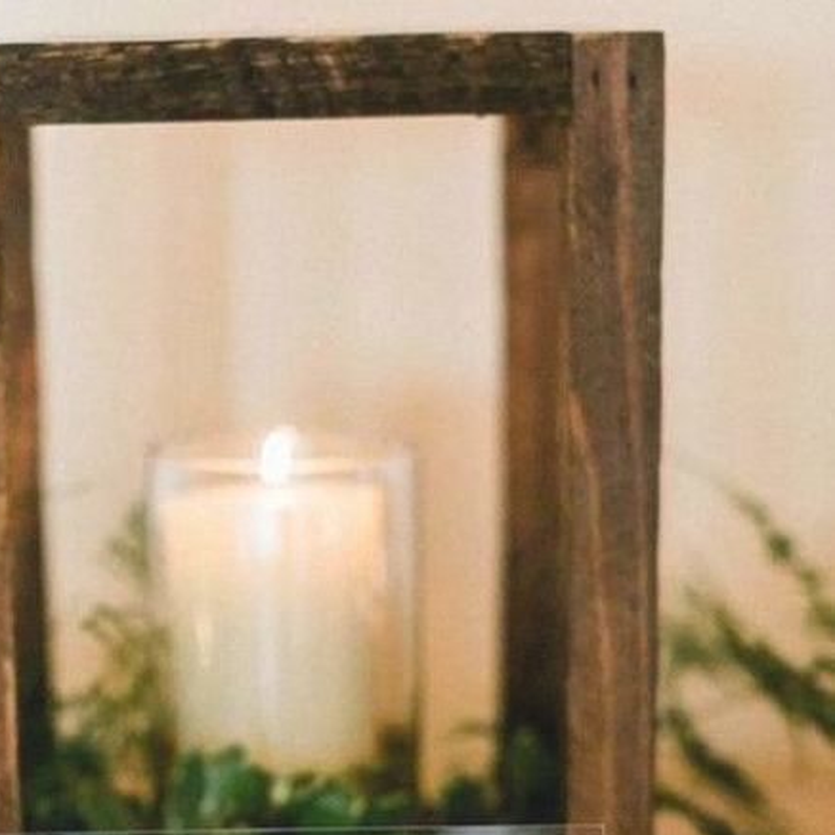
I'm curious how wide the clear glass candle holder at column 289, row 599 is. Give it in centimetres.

9.0 cm

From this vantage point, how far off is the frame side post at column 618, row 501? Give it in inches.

38.6 in

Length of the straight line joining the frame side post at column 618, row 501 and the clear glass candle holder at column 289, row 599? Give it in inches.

6.4 in

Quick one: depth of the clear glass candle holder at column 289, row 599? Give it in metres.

1.102 m

